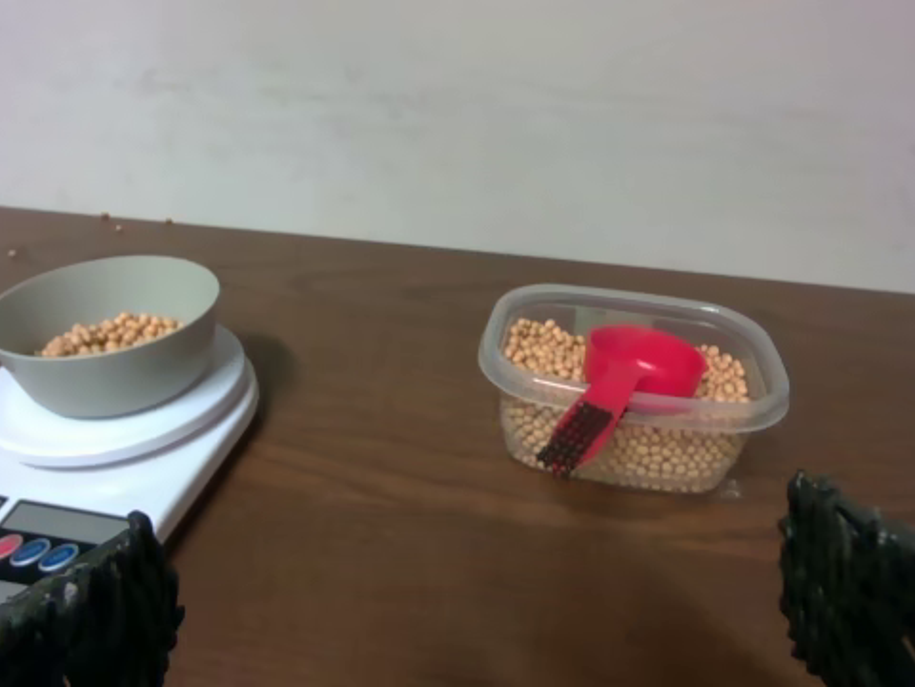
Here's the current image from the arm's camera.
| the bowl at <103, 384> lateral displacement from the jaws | 174 mm left |
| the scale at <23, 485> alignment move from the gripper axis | 214 mm left and 120 mm down |
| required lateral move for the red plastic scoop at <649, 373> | right |
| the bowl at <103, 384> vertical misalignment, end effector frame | 74 mm down |
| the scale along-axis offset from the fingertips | 172 mm |
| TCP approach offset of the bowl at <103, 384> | 193 mm |
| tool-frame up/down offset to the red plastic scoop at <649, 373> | 81 mm down |
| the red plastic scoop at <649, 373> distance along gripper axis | 221 mm |
